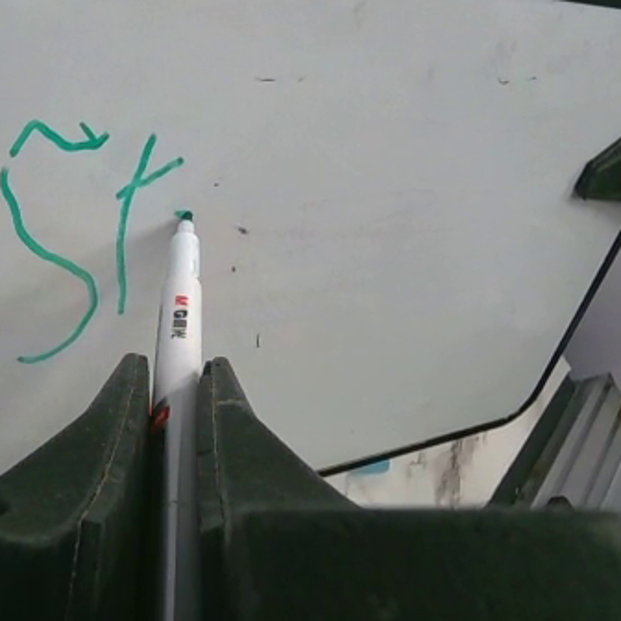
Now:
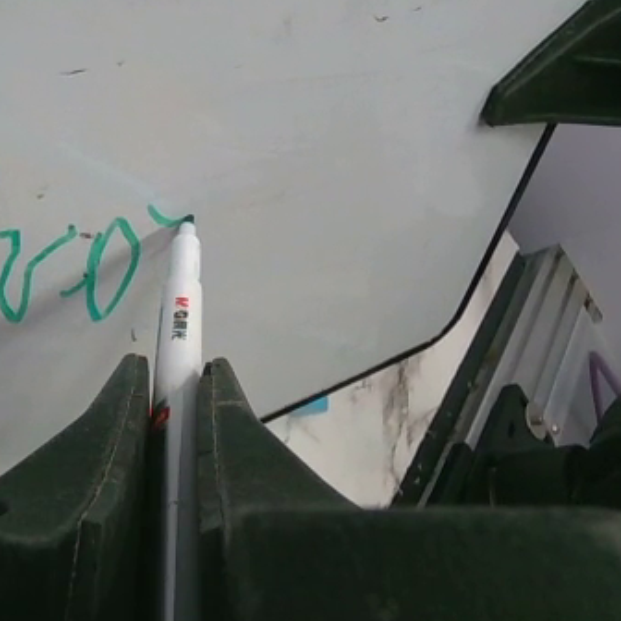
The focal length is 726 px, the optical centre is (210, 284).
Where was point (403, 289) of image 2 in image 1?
[487, 353]
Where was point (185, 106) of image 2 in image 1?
[341, 128]
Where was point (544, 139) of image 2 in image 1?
out of view
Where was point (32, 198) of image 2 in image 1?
[209, 186]
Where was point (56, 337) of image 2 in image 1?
hidden
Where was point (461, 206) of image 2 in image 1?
[546, 277]
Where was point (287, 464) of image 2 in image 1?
on the gripper
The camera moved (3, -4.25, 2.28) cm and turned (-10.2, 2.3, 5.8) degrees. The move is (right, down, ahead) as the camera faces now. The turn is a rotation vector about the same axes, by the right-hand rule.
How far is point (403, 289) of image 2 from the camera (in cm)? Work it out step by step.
Match in image 1: (487, 353)
Lens distortion: small
Without the rotation = (487, 353) rotated by (10.2, -2.3, -5.8) degrees = (454, 197)
Shift in y = 197 - 289 = -92 px
Pixels from centre = 197 - 284 = -87 px
Depth = (focal length × move down - pixels from centre × move ahead) / shift = (726 × (-4.25) - (-87) × 2.28) / (-92) = (-3085.5 - (-198.36)) / (-92) = -2887.14 / (-92) = 31.4 cm
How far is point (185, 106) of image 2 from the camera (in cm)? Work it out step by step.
Match in image 1: (341, 128)
Lens distortion: small
Without the rotation = (341, 128) rotated by (10.2, -2.3, -5.8) degrees = (294, -24)
Shift in y = -24 - 106 = -130 px
Pixels from centre = -24 - 284 = -308 px
Depth = (focal length × move down - pixels from centre × move ahead) / shift = (726 × (-4.25) - (-308) × 2.28) / (-130) = (-3085.5 - (-702.24)) / (-130) = -2383.26 / (-130) = 18.3 cm
